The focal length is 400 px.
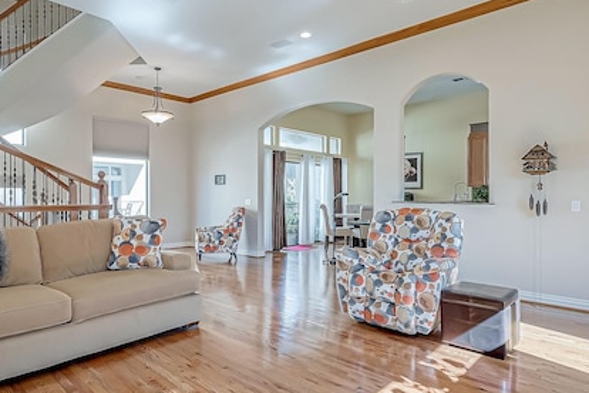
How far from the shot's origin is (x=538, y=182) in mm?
4608

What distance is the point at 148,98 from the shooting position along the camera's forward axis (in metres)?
8.02

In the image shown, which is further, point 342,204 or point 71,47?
point 342,204

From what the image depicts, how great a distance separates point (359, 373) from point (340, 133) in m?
8.55

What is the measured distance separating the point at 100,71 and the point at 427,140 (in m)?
6.91

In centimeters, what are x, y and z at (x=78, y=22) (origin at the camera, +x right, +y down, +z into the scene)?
(-279, -225, 487)

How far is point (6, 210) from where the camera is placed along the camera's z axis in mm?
3405

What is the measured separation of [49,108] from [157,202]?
9.33ft

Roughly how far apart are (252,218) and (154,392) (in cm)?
524

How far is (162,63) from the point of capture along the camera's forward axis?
626 cm

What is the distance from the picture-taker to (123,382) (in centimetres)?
235

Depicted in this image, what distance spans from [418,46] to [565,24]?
57.6 inches

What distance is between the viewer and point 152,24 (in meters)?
4.80

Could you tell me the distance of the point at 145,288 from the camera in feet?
9.57

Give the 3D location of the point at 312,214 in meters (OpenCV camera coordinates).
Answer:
(0.37, 0.44, 9.80)

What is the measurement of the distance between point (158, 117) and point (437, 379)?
228 inches

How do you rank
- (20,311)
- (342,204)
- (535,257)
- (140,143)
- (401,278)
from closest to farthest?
(20,311) < (401,278) < (535,257) < (140,143) < (342,204)

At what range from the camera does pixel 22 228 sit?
114 inches

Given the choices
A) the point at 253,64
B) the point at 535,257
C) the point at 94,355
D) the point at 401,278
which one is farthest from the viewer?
the point at 253,64

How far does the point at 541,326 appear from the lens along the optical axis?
3.79 m

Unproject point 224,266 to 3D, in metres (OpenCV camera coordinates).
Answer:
(-1.18, 1.16, 6.41)

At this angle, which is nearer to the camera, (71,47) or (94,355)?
(94,355)

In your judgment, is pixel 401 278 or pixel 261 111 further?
pixel 261 111
